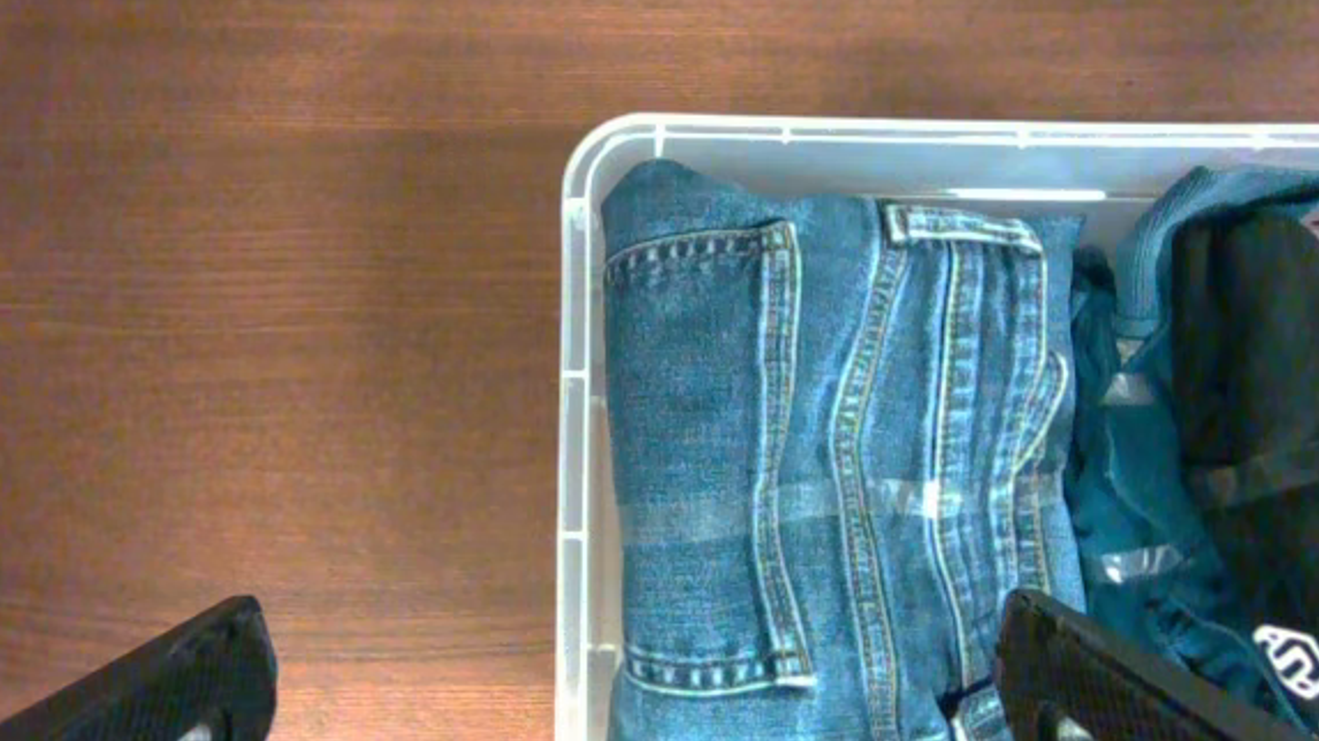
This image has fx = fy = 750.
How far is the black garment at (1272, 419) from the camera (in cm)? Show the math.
True span ~ 15.8 cm
Opposite edges: (1272, 217), (1272, 659)
Span in the image = 659 - 217 = 442 px
Distance = focal length * true span / span in the image = 750 * 15.8 / 442 = 26.8 cm
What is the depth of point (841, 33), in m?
0.406
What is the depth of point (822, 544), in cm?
25.7
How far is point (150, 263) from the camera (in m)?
0.386
